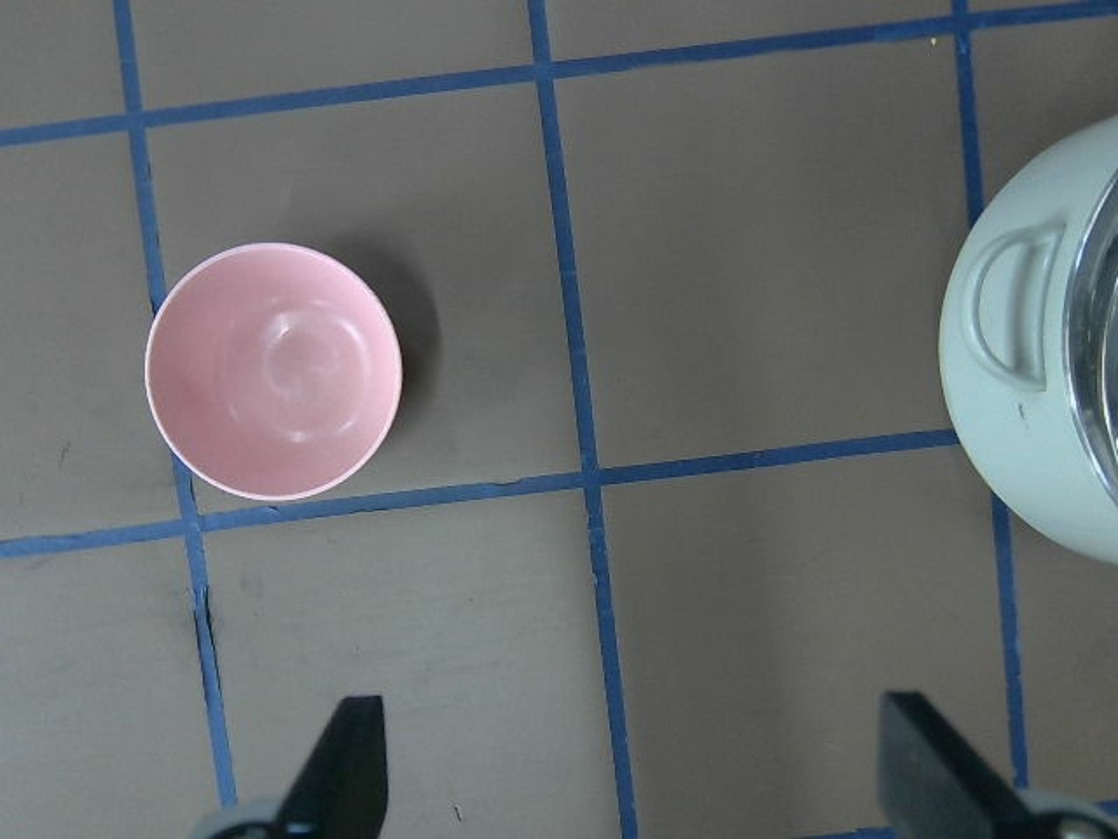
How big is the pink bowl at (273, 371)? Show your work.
Real size: about 13.4 cm
Opposite edges: (273, 243), (273, 499)
Size in the image = 499 - 243 = 256 px
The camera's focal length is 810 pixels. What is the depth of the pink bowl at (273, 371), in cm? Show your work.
Depth = focal length * real size / size in the image = 810 * 13.4 / 256 = 42.4 cm
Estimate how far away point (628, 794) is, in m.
0.489
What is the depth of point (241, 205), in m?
0.473
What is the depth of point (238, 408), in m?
0.467
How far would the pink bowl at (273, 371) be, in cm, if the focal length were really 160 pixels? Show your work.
Depth = focal length * real size / size in the image = 160 * 13.4 / 256 = 8.4 cm
